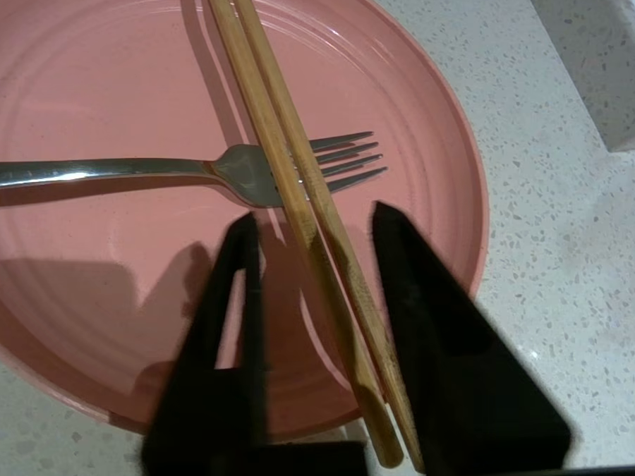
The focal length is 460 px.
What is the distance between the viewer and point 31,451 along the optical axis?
0.398 ft

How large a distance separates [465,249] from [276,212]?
73 mm

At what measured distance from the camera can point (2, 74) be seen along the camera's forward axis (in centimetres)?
14.8

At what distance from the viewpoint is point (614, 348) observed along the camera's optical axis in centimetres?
21.5

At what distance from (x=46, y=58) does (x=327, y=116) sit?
107mm

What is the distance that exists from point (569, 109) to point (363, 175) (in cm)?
15.8

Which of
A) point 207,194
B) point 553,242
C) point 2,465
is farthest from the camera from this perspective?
point 553,242

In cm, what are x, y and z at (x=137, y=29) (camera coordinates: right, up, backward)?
(-7.0, 8.1, -17.4)

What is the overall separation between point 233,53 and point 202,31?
0.109 feet

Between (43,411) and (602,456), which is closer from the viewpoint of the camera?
(43,411)

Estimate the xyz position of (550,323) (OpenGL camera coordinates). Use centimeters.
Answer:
(10.2, -3.8, -20.7)

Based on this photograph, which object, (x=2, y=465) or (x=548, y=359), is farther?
(x=548, y=359)

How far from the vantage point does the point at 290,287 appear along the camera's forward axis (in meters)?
0.163

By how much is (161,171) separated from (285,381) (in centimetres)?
8.1

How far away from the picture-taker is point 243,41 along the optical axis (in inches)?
6.56

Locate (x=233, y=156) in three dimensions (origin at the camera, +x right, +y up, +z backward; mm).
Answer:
(-32, 30, -170)

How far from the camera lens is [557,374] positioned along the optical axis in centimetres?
19.8

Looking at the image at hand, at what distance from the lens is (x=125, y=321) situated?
0.460ft

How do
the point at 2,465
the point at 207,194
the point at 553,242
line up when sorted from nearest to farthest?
1. the point at 2,465
2. the point at 207,194
3. the point at 553,242

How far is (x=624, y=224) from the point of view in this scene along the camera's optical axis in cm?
24.8

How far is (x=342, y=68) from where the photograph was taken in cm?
19.9

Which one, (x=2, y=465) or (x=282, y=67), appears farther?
(x=282, y=67)
